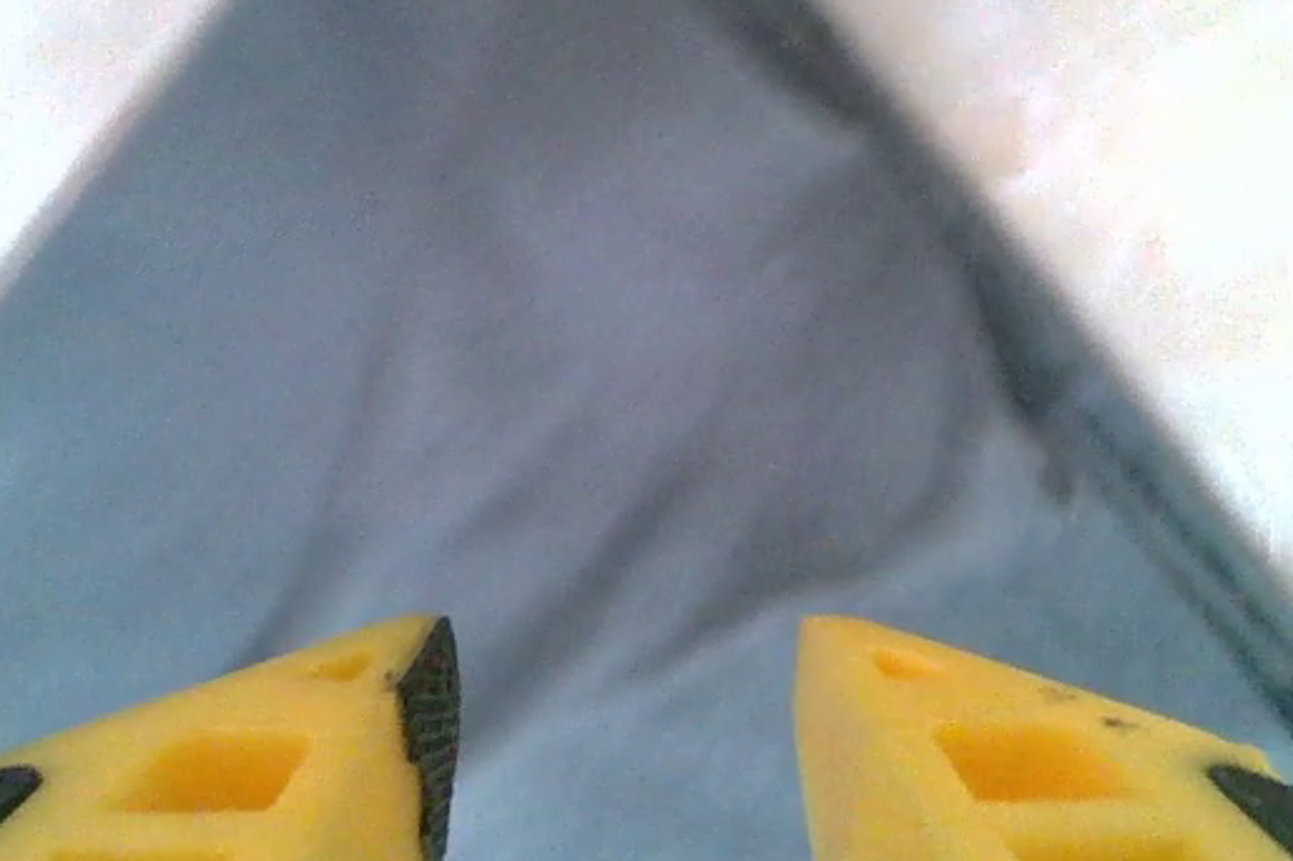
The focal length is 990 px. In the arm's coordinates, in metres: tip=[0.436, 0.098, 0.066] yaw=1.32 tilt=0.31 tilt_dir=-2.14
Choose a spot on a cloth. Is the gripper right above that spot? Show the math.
Cloth: at (480, 299)
Where the gripper would land: (728, 414)
Error right in the image ≈ -0.036 m
Error up in the image ≈ 0.013 m
Image right, in the arm's axes = (cos(yaw), sin(yaw)) = (cos(1.32), sin(1.32)) = (0.248, 0.969)
Image up, in the arm's axes = (-sin(yaw), cos(yaw)) = (-0.969, 0.248)
Move = error right · image right + error up · image up = -0.036 · (0.248, 0.969) + 0.013 · (-0.969, 0.248) = (-0.022, -0.032) m
New position = tip + move = (0.436, 0.098) + (-0.022, -0.032) = (0.414, 0.066) m
Length of the move = √((-0.022)² + (-0.032)²) = 0.039 m
Lined up (within 0.02 m)? 0.039 ≥ 0.02, so no
